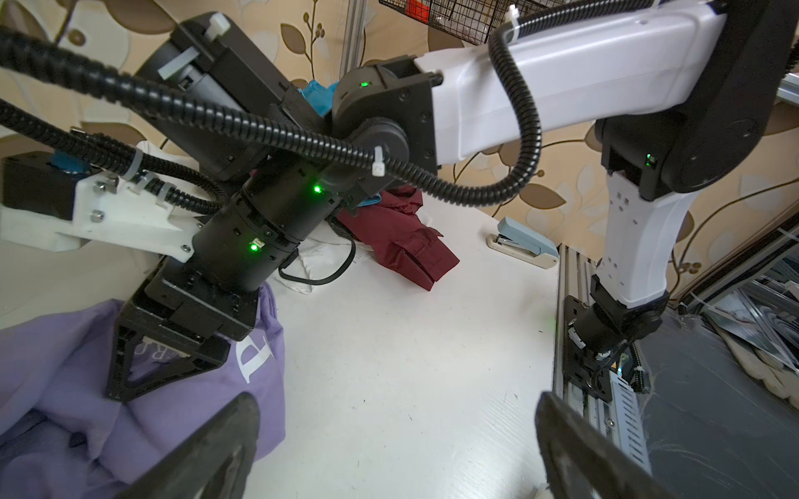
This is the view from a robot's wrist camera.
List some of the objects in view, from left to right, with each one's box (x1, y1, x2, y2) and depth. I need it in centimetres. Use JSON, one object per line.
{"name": "dark red cloth", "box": [337, 186, 459, 291], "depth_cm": 45.7}
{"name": "blue stapler", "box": [486, 217, 558, 269], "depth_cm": 59.7}

